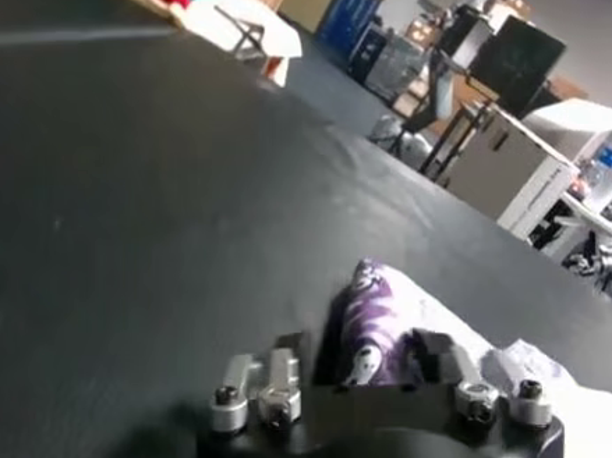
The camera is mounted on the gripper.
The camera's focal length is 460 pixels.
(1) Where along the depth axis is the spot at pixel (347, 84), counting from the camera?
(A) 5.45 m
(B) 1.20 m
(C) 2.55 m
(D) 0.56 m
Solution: A
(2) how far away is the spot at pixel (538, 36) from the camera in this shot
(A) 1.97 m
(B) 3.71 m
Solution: A
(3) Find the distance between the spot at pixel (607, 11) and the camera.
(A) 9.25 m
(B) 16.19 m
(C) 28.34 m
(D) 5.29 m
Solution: D
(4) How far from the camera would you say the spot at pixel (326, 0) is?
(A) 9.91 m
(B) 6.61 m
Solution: B
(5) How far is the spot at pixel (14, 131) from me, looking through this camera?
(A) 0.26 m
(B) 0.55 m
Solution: A
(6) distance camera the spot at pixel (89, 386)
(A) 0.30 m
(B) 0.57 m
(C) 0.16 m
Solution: C
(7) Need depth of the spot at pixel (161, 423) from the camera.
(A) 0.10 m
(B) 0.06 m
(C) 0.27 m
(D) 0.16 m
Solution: D
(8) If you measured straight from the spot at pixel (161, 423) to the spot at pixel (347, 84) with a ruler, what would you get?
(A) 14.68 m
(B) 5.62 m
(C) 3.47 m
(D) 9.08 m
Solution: B
